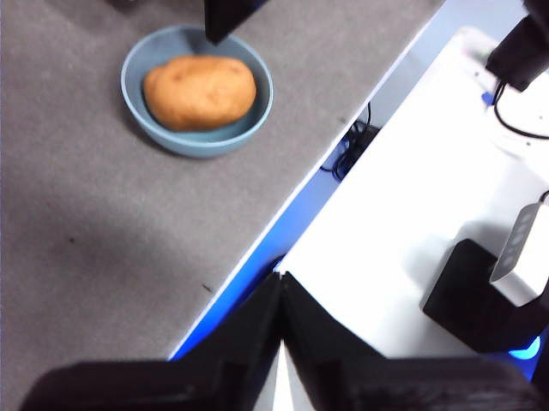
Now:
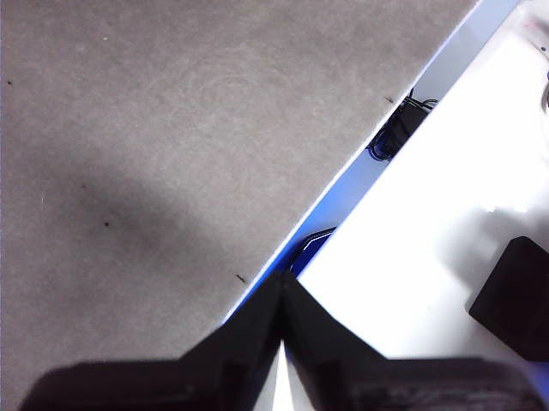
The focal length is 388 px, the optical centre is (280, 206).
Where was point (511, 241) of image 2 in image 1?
[458, 243]
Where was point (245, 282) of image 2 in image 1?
[211, 291]
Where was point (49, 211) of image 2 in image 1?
[13, 230]
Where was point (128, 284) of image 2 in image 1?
[93, 298]
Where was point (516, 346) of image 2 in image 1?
[468, 340]
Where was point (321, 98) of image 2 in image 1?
[279, 118]
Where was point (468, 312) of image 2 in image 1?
[422, 310]
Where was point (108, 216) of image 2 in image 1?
[73, 232]
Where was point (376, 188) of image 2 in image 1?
[332, 200]
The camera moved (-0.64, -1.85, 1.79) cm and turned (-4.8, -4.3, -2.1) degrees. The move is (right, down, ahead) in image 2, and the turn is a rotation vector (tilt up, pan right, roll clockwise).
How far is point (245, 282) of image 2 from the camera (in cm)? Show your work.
Match in image 1: (211, 291)
Lens distortion: small
With the camera's turn undone = (211, 291) rotated by (4.8, 4.3, 2.1) degrees = (239, 255)
Parallax in y = 255 - 282 = -27 px
Pixels from centre = 255 - 206 = 49 px
Depth = (focal length * move down - pixels from centre * move ahead) / parallax = (388 * (-1.85) - 49 * 1.79) / (-27) = (-717.8 - 87.71) / (-27) = -805.51 / (-27) = 29.8 cm
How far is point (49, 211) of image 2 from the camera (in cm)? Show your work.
Match in image 1: (13, 230)
Lens distortion: small
With the camera's turn undone = (13, 230) rotated by (4.8, 4.3, 2.1) degrees = (54, 188)
Parallax in y = 188 - 211 = -23 px
Pixels from centre = 188 - 206 = -18 px
Depth = (focal length * move down - pixels from centre * move ahead) / parallax = (388 * (-1.85) - (-18) * 1.79) / (-23) = (-717.8 - (-32.22)) / (-23) = -685.58 / (-23) = 29.8 cm
